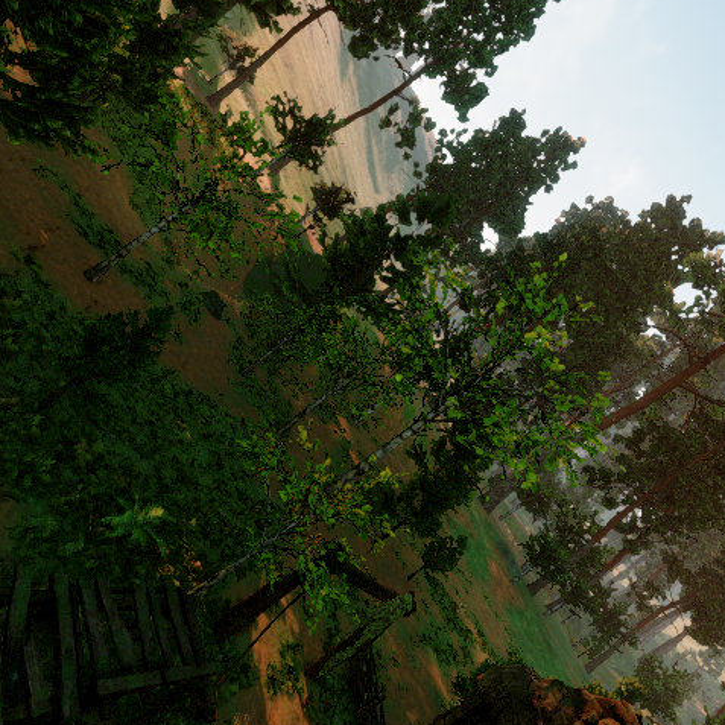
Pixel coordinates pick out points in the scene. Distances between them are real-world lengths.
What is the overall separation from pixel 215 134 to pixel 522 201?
1450 inches

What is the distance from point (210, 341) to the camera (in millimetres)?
23026

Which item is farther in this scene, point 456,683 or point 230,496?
point 456,683

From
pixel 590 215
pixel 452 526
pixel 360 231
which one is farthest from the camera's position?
pixel 590 215

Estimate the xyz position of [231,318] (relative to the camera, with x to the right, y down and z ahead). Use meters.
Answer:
(-7.20, -2.59, 27.88)

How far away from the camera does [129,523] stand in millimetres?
11254

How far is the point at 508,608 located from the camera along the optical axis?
38.4 m

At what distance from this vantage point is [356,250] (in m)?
29.0

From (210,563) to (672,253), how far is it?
182 feet

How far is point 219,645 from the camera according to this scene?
481 inches

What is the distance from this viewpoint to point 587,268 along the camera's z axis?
180 ft

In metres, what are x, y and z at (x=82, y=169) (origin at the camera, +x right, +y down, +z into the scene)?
(-11.35, -8.00, 20.43)

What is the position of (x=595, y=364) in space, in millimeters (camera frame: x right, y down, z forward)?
(27116, 44, 54472)

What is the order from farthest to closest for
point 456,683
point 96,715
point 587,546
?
point 587,546 > point 456,683 > point 96,715

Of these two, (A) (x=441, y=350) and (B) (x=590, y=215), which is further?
(B) (x=590, y=215)

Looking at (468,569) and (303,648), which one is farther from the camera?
(468,569)

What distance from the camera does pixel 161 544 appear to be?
11496mm

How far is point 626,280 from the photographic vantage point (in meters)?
47.5

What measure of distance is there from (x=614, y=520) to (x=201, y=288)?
134ft

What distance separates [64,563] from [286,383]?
736 inches

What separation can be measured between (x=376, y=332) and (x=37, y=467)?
38507 mm

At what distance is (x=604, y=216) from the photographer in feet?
213

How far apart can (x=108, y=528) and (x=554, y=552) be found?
4058 cm
